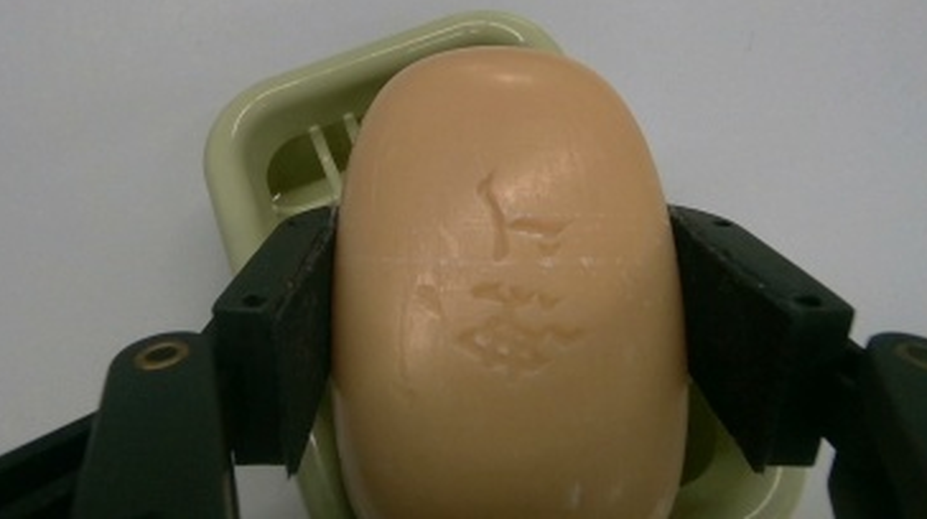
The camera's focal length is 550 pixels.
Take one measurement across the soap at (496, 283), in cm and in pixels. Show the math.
True size ≈ 5.3 cm
Edges: (334, 283), (678, 283)
Size in the image = 678 − 334 = 344 px
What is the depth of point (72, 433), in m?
0.063
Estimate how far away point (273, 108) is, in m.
0.124
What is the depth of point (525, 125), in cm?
8.5
